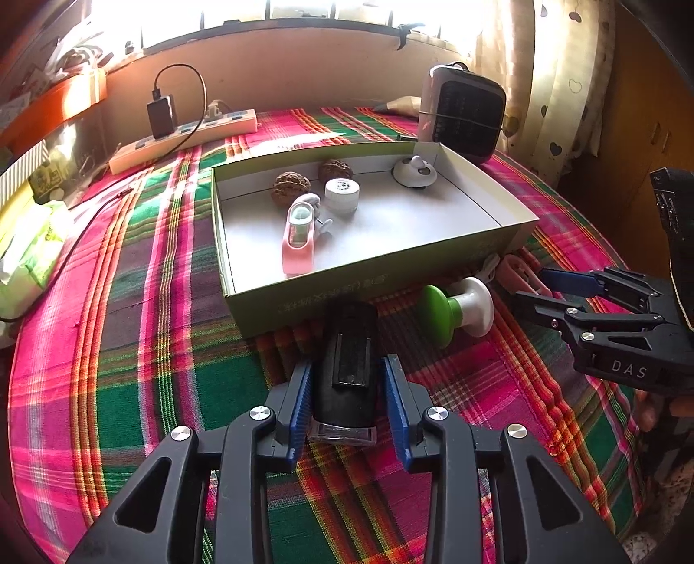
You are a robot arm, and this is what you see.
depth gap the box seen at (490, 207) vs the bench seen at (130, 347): 10.7 centimetres.
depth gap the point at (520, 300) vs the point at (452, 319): 2.5 centimetres.
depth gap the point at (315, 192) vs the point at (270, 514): 13.7 centimetres.
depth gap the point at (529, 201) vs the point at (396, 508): 19.0 centimetres.
